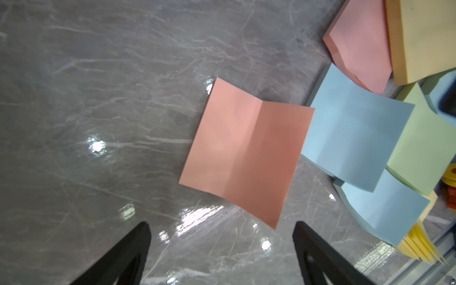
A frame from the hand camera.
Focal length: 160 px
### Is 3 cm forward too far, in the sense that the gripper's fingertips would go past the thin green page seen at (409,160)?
no

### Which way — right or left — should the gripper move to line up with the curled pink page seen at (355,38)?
right

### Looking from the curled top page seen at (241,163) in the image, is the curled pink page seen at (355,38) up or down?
up

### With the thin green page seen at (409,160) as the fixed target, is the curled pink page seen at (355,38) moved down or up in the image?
down

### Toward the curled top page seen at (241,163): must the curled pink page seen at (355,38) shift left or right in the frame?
left

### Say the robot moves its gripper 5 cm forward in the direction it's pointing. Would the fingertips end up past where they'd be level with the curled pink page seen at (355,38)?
no

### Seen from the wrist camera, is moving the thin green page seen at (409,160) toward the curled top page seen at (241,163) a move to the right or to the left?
left

